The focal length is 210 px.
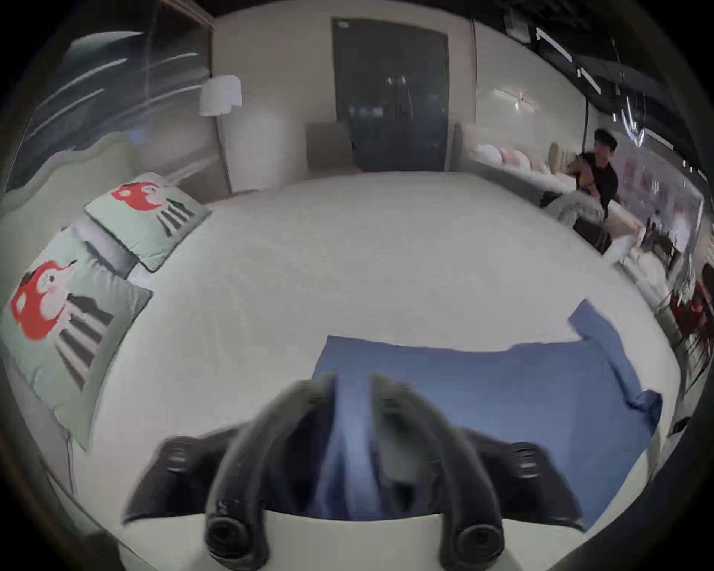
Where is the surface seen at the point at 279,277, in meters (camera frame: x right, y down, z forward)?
(-0.148, -0.015, 0.384)

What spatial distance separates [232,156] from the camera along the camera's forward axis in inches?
71.78

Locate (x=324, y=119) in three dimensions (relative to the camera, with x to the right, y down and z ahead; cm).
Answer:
(-37.2, -185.7, 187.7)

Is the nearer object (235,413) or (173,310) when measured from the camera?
(235,413)

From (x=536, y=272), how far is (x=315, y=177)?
147.9cm

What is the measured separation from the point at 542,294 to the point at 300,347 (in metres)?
0.447

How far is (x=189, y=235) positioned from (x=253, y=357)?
2.123ft

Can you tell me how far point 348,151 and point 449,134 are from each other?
5.696ft

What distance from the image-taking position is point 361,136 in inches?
82.55

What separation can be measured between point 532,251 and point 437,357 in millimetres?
440

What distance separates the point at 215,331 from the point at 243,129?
2.488m

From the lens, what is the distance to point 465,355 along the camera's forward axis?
0.778ft

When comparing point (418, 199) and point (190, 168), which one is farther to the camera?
point (190, 168)

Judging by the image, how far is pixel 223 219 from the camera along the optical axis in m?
0.665

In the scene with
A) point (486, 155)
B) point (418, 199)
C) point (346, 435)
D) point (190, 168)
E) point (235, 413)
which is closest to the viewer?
point (346, 435)

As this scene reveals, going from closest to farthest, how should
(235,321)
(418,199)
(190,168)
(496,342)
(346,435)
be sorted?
(346,435), (496,342), (235,321), (418,199), (190,168)

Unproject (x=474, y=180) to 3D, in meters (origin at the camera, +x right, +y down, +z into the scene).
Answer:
(0.647, -0.583, 0.964)

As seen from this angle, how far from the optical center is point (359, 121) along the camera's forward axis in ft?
6.462

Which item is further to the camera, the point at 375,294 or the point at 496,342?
the point at 375,294

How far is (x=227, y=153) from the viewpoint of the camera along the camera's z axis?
1.786 m

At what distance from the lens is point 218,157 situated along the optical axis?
172.0 centimetres

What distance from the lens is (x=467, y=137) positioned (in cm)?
203.7

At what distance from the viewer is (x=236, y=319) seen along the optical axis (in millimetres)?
306
